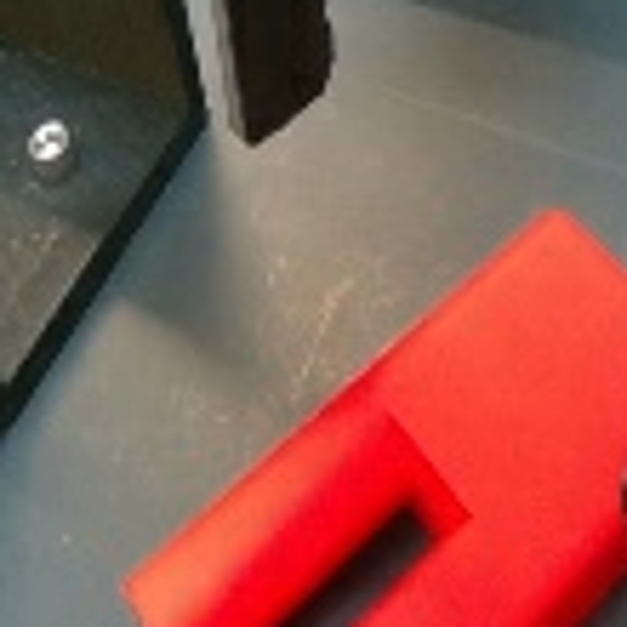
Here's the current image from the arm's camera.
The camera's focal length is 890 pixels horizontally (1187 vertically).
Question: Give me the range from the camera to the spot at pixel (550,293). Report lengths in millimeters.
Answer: 167 millimetres.

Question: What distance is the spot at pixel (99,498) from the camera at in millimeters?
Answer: Around 181 millimetres.

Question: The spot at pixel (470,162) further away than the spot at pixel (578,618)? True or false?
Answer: True

